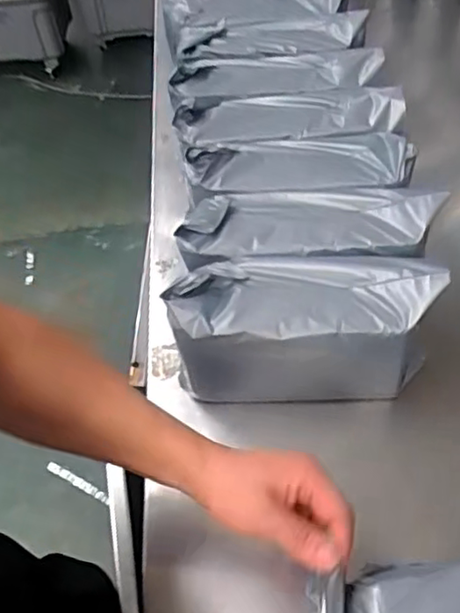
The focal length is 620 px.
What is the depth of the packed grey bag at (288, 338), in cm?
61.2
